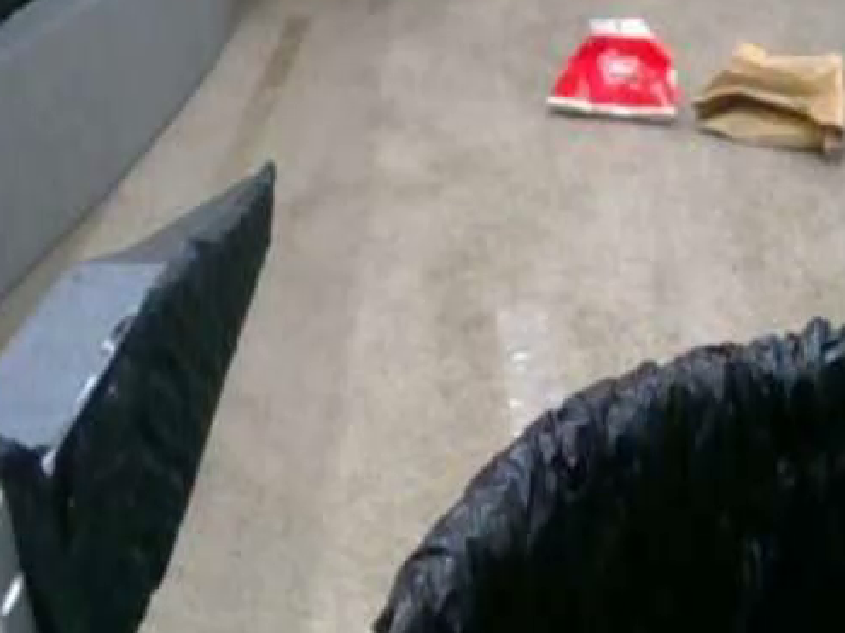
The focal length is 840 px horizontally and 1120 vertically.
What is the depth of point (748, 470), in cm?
27.7
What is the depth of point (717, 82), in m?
1.000
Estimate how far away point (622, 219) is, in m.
0.884
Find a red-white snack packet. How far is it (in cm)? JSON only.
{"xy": [622, 72], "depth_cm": 105.5}
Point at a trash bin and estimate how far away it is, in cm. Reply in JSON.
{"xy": [758, 550], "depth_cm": 28.1}
